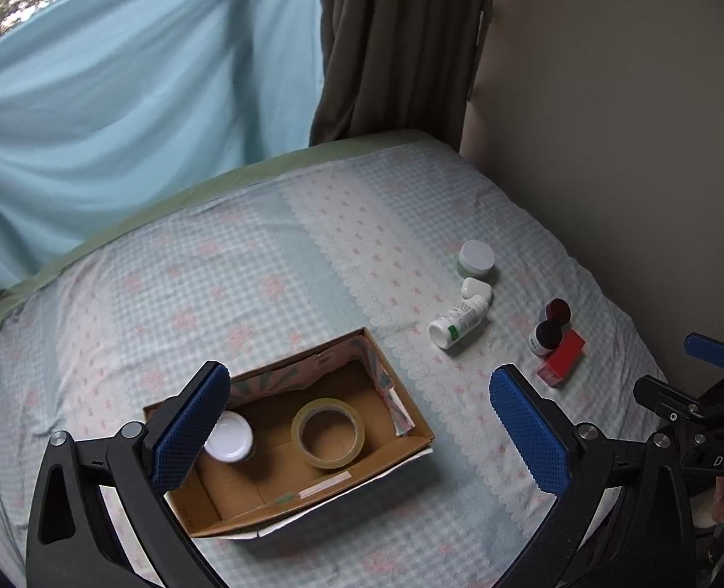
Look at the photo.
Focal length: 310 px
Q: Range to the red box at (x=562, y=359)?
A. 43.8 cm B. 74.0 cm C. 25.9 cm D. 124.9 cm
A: A. 43.8 cm
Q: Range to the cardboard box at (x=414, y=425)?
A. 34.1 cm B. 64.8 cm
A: A. 34.1 cm
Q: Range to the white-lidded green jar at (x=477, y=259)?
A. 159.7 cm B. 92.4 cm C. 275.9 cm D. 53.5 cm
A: D. 53.5 cm
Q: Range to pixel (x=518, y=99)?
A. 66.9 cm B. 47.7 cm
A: A. 66.9 cm
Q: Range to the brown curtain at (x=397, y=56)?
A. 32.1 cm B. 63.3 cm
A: B. 63.3 cm
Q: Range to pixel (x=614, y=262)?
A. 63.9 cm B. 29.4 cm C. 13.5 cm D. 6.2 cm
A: A. 63.9 cm
